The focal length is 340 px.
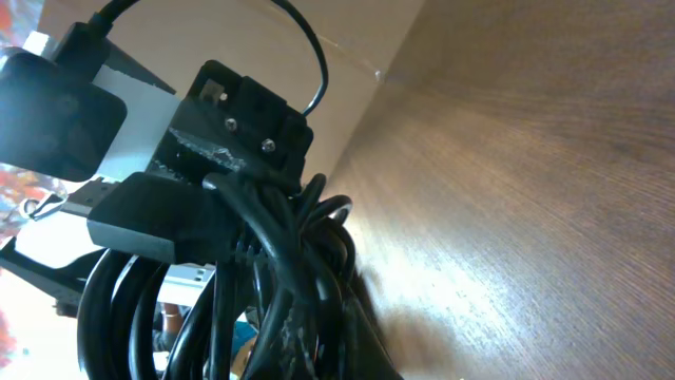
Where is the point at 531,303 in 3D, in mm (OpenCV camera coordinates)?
(158, 92, 274)

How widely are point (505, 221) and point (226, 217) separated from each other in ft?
0.95

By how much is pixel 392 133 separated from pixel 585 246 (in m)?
0.47

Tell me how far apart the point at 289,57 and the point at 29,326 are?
2.75m

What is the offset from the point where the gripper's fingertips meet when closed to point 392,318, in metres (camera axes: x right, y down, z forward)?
(0.075, 0.130, 0.343)

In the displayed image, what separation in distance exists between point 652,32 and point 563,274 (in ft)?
0.69

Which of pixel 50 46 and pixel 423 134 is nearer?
pixel 50 46

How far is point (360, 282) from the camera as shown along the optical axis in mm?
555

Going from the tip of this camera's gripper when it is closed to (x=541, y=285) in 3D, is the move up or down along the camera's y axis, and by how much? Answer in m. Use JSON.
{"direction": "down", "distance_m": 0.042}

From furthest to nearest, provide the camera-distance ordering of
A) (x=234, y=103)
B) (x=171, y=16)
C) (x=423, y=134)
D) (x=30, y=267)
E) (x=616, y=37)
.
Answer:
(x=171, y=16) > (x=423, y=134) > (x=30, y=267) > (x=616, y=37) > (x=234, y=103)

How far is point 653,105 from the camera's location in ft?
0.82

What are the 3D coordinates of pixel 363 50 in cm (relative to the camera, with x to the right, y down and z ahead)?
(7.5, -36.0, 88.3)

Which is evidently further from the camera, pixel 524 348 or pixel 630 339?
pixel 524 348

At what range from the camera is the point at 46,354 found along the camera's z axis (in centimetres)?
240.3

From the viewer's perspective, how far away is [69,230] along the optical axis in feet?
1.15

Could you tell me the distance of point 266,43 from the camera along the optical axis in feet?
2.79

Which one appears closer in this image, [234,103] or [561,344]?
[234,103]

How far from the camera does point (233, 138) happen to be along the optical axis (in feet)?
0.49

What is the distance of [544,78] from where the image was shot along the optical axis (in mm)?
362

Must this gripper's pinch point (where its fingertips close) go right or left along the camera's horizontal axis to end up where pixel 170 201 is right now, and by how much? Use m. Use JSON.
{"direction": "left", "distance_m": 0.063}

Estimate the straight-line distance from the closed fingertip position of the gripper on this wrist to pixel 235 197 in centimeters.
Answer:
5.1

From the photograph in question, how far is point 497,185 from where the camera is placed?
1.190 ft

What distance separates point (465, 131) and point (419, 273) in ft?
0.65

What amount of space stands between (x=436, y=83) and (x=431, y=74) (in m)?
0.05

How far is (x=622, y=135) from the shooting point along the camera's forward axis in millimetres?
261

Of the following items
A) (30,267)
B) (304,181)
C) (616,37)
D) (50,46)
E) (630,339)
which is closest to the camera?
(50,46)

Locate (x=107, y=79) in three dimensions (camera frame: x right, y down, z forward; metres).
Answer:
(-0.103, -0.050, 0.154)
